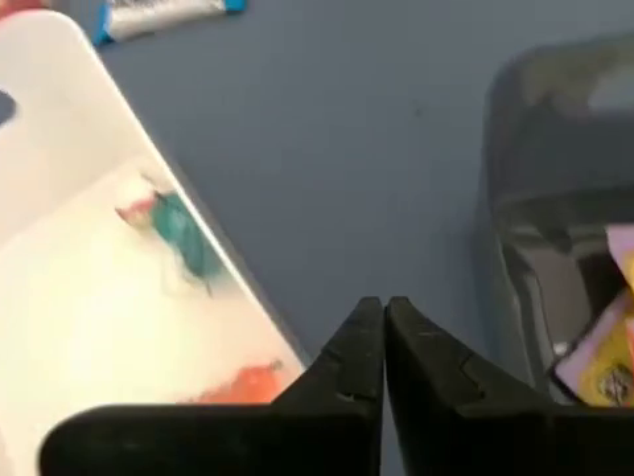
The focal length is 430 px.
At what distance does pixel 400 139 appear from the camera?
204mm

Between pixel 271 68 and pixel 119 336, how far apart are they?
0.504ft

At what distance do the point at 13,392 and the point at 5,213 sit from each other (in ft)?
0.271

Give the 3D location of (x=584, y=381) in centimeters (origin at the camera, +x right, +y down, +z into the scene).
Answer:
(9.4, 5.0, 14.3)

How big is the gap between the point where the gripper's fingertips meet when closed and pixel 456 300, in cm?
7.5

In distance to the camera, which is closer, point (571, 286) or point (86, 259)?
point (571, 286)

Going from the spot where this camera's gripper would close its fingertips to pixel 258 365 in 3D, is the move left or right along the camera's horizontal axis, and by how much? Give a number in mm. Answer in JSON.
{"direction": "left", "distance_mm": 42}

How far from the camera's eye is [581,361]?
0.480 ft

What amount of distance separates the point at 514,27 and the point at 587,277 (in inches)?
5.31

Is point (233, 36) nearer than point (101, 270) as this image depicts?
No

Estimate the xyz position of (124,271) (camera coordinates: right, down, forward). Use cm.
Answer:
(-8.8, 1.6, 20.4)

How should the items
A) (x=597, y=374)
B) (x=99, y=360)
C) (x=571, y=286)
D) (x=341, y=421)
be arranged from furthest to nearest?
(x=99, y=360)
(x=571, y=286)
(x=597, y=374)
(x=341, y=421)

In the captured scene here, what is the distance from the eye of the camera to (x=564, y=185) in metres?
0.175

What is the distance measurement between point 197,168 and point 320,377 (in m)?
0.176

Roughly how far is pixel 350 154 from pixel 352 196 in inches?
0.89

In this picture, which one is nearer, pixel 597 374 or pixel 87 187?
pixel 597 374

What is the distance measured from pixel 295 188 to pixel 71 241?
11.2 centimetres

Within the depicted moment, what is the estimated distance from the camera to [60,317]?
0.667 ft

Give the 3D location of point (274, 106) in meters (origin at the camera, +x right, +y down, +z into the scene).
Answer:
(-0.022, -0.068, 0.225)

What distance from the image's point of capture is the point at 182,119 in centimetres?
23.3

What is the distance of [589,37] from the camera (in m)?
0.202

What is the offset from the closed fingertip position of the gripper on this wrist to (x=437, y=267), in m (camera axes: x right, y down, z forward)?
(0.033, -0.007, 0.070)

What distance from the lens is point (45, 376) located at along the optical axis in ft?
0.639

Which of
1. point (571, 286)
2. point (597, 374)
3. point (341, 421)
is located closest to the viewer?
point (341, 421)

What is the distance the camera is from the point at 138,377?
185 millimetres

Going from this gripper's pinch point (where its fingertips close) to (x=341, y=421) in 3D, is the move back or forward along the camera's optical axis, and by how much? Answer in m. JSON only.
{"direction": "back", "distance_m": 0.073}

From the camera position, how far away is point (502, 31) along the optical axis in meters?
0.215
